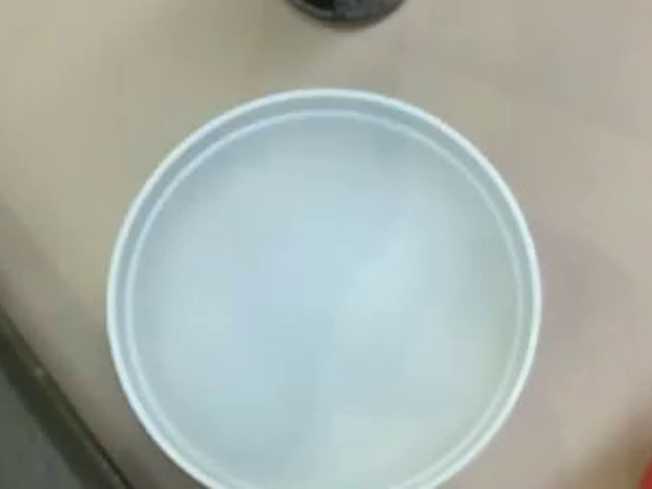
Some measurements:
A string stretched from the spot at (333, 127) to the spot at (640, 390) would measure 5.1 in.
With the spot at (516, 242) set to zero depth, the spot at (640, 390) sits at 1.4 in.
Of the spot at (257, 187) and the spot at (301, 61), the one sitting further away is the spot at (301, 61).
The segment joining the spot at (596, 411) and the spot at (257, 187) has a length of 5.0 in.
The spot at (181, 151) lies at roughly 8.1 in from the camera.
